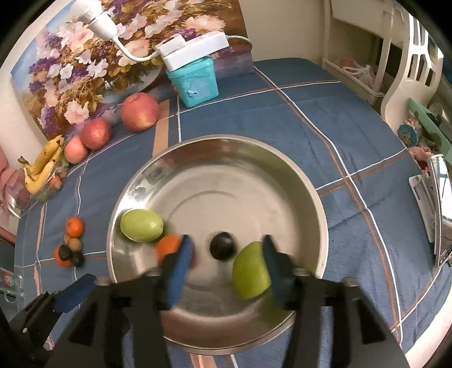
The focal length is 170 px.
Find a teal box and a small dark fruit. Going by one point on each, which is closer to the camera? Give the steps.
Teal box: pixel (195, 81), depth ≈ 25.2 cm
Small dark fruit: pixel (223, 247), depth ≈ 15.9 cm
Depths: 15.9 < 25.2
Closer to the camera: small dark fruit
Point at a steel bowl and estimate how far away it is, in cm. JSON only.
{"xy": [208, 185], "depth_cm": 21.0}
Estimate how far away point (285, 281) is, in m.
0.071
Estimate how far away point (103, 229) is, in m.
0.211
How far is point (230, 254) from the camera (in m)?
0.163
